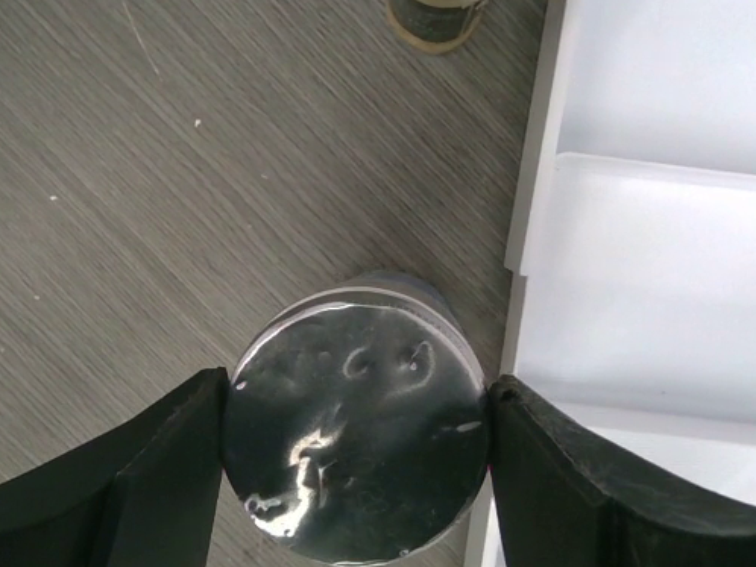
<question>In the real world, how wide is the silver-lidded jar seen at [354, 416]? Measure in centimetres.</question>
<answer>5.6cm</answer>
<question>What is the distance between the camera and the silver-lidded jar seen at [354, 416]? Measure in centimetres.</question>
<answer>13.2cm</answer>
